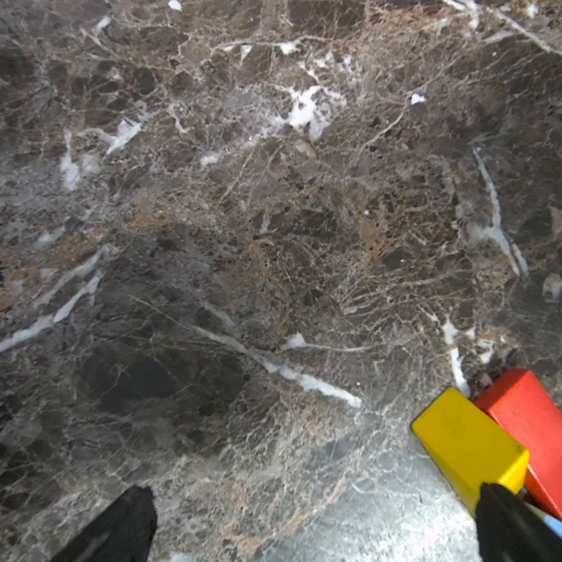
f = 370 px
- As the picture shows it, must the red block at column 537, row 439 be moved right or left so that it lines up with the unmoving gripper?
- left
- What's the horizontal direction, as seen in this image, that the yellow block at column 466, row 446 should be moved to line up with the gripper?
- left
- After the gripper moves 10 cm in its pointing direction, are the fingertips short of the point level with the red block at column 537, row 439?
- no
